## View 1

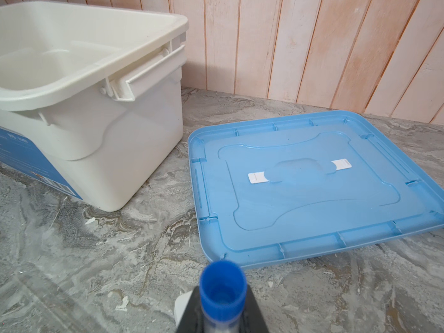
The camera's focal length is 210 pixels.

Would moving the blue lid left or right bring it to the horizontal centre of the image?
left
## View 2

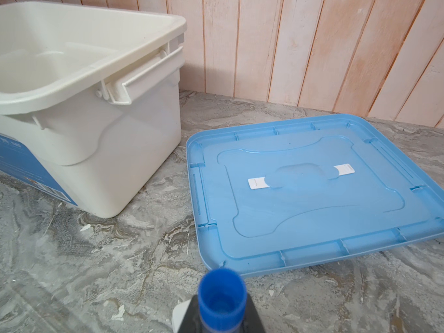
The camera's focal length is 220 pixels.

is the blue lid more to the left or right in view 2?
right
